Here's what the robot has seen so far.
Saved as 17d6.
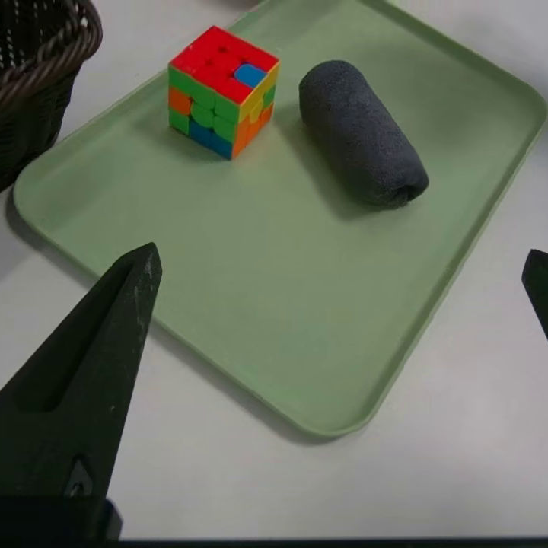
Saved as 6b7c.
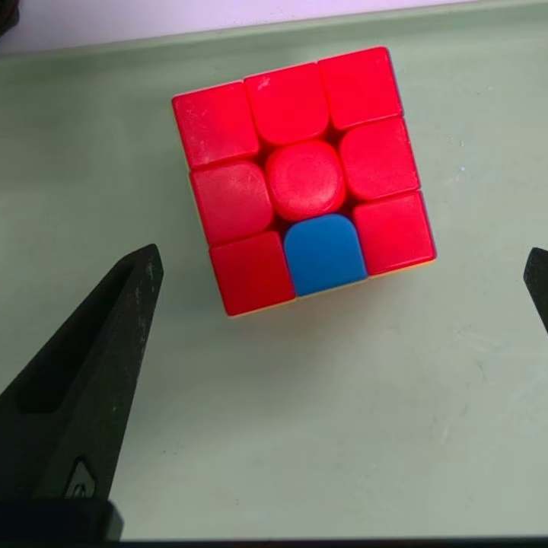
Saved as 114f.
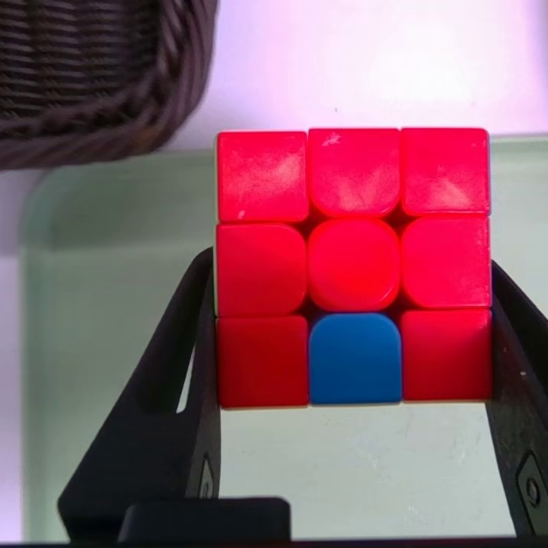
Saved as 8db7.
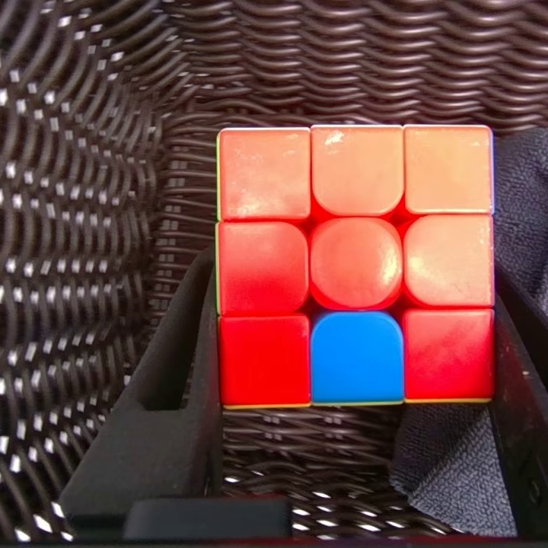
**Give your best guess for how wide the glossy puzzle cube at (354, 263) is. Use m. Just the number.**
0.060

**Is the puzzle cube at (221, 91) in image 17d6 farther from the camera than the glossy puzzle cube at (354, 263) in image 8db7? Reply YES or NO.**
YES

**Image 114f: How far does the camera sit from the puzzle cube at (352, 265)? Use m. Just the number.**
0.106

